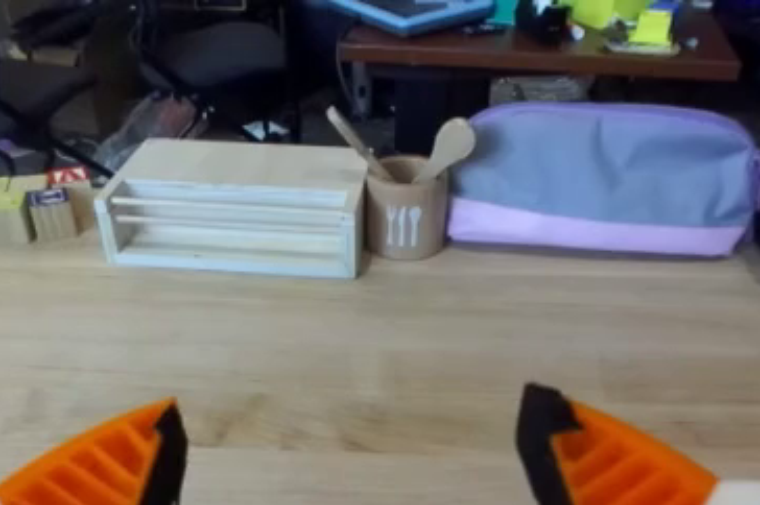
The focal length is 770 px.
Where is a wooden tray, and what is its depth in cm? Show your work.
Location: (228, 205)
Endpoints: (97, 200), (364, 214)
Size in pixels = sqrt((364 - 97)**2 + (214 - 200)**2) = 267 px
True size ~ 19.0 cm
Depth = focal length * true size / size in pixels = 770 * 19.0 / 267 = 54.8 cm
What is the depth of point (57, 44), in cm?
261.8
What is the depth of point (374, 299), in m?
0.530
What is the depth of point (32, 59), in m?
2.512
